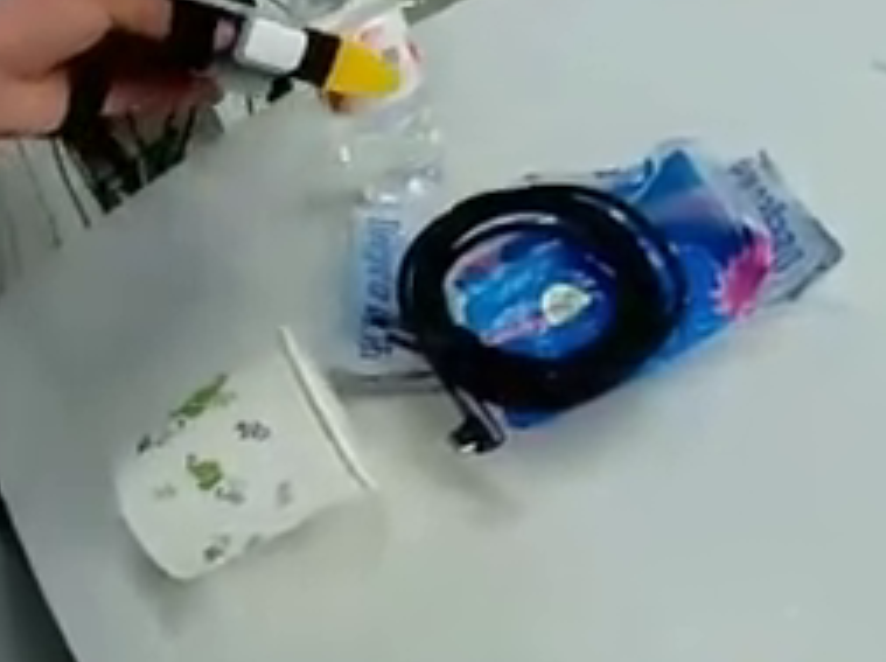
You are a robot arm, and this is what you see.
Query: Set the gripper width for the paper cup at pixel (218, 478): how wide is it? Reply in plain English.
Result: It measures about 2 inches.
Query: Need depth of the paper cup at pixel (218, 478) from the camera. Reply in plain English.
Result: Close to 9 inches.
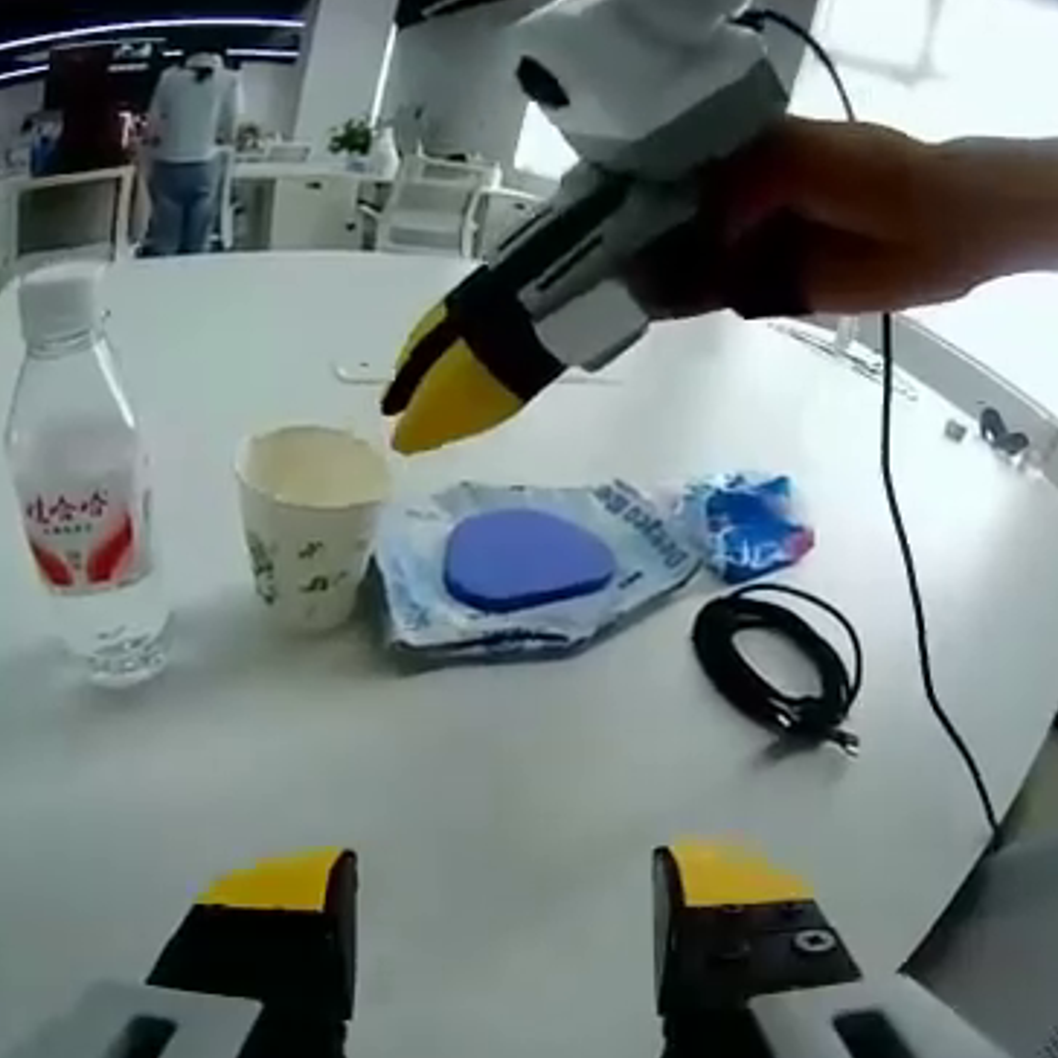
Query: Need depth of the cup at pixel (312, 513) from the camera. Reply in plain English.
Result: Close to 9 inches.
